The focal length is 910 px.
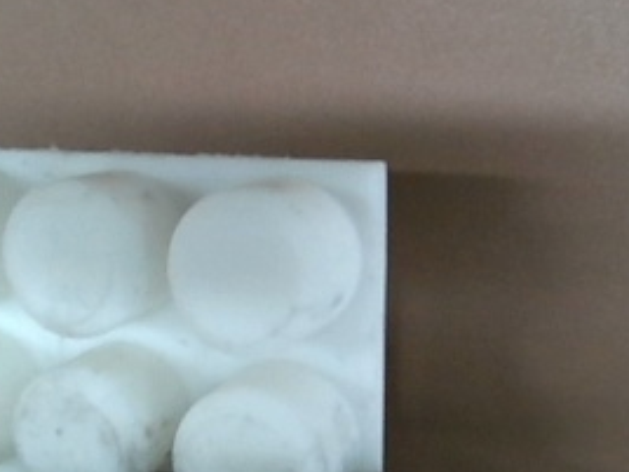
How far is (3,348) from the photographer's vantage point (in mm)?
160

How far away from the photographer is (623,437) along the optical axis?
17.2cm

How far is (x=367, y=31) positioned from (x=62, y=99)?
0.065 meters

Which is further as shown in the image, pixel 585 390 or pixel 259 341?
pixel 585 390

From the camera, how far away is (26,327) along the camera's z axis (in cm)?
16.1

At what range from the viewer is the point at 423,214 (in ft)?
0.572

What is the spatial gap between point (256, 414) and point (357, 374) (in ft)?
0.061

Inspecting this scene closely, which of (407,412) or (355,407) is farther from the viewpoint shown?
(407,412)

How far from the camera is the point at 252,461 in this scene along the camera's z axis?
0.453ft

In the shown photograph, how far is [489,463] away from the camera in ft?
0.589

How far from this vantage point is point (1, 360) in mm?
158

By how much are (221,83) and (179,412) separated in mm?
66

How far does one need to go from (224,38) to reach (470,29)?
0.158 feet

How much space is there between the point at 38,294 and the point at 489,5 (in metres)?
0.094

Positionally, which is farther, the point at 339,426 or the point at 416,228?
the point at 416,228

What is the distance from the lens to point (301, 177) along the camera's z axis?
0.145 m

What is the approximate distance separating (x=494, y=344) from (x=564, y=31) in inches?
2.37

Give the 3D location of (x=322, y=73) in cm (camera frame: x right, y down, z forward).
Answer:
(0.2, -3.1, 17.4)

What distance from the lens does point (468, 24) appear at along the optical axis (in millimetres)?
166

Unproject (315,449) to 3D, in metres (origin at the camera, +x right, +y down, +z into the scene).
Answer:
(0.000, 0.032, 0.138)

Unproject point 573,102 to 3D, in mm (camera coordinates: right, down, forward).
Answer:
(48, -25, 164)
